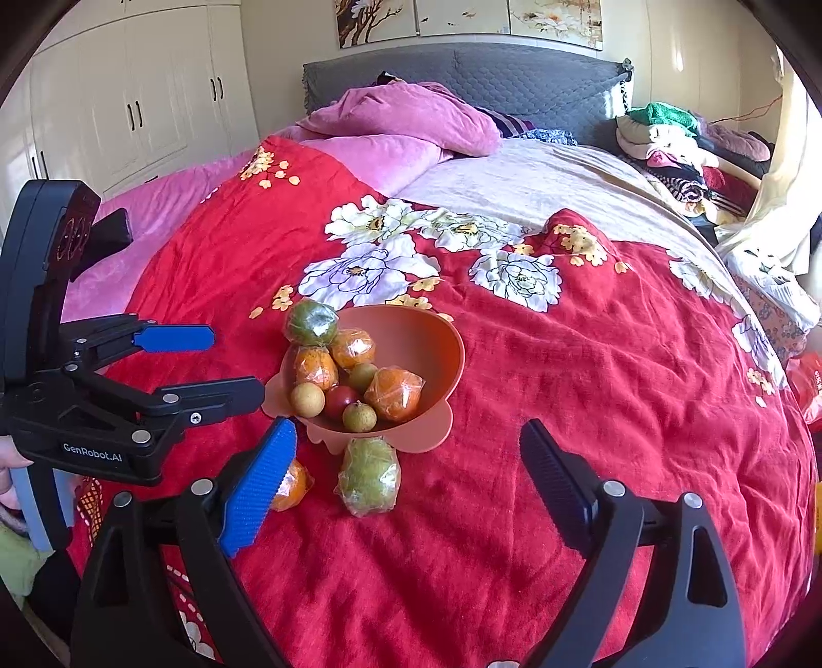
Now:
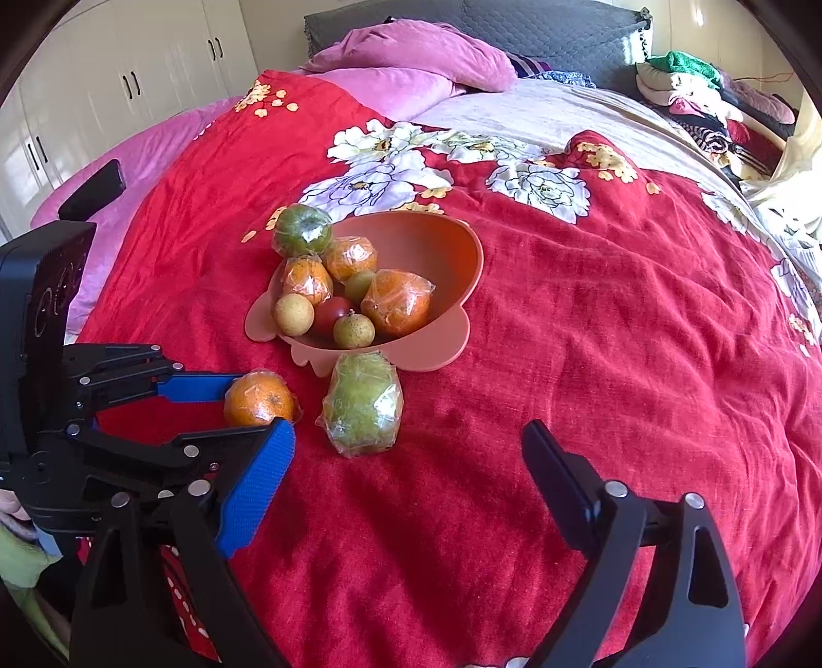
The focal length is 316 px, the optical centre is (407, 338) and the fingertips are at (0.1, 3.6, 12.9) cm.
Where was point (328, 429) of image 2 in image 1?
[344, 497]
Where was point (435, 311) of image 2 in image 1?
[426, 404]
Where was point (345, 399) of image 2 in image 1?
[358, 475]
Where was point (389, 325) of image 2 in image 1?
[388, 414]
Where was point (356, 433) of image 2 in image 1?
[366, 500]
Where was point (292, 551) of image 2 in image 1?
[314, 590]
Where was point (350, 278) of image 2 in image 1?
[354, 368]
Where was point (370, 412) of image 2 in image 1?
[377, 485]
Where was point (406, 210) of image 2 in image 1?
[400, 304]
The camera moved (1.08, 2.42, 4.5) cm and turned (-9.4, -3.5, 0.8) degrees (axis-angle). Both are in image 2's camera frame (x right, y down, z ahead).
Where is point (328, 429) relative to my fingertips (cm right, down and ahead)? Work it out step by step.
Same point in image 1: (344, 497)
Lens distortion: too large to triangulate
Depth ≈ 13.6 cm
Right of the camera ≈ -3.6 cm
Down from the camera ≈ 4.1 cm
Offset = (right, down, depth) - fingertips = (-3.6, 4.1, 13.6) - (0.1, 3.6, 12.9) = (-3.7, 0.5, 0.7) cm
Between the fingers? maybe
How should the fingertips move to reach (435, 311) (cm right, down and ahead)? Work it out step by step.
Same point in image 1: (426, 404)
Lens distortion: small
With the camera's turn undone = (426, 404) rotated by (9.4, 3.5, -0.8) degrees = (445, 351)
Disparity in y = 351 - 311 = 40 px
Pixels from centre = 351 - 338 = 13 px
Depth = (focal length * move down - pixels from centre * move ahead) / disparity = (316 * 2.42 - 13 * 4.5) / 40 = (764.72 - 58.5) / 40 = 706.22 / 40 = 17.7 cm
Right of the camera = (x - centre x) * depth / focal length = (435 - 407) * 17.7 / 316 = 1.6 cm
Down from the camera = (y - centre y) * depth / focal length = (311 - 338) * 17.7 / 316 = -1.5 cm
Offset = (right, down, depth) - fingertips = (1.6, -1.5, 17.7) - (0.1, 3.6, 12.9) = (1.5, -5.1, 4.8) cm
Between the fingers? no
